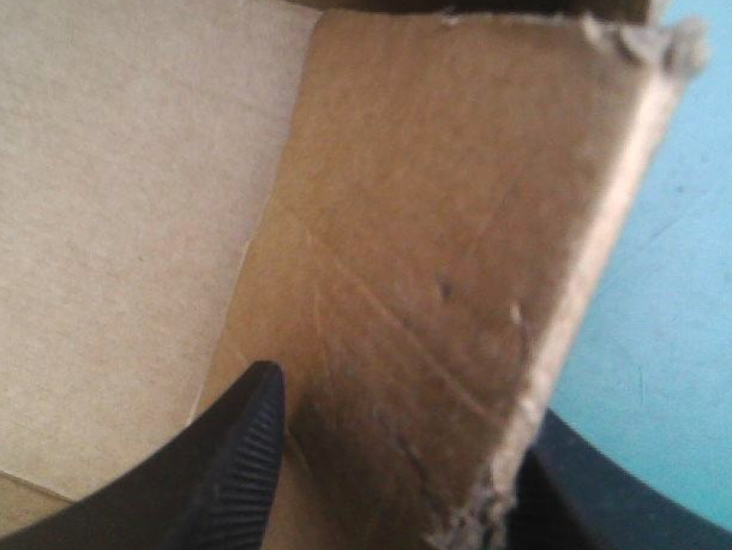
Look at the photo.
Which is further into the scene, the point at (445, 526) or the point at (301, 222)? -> The point at (301, 222), it's more distant.
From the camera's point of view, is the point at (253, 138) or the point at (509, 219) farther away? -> The point at (253, 138), it's more distant.
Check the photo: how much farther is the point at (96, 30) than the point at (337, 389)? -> 0.054 m behind.
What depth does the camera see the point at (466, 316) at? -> 0.085 m or so.
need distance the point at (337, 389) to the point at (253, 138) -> It's about 0.086 m.
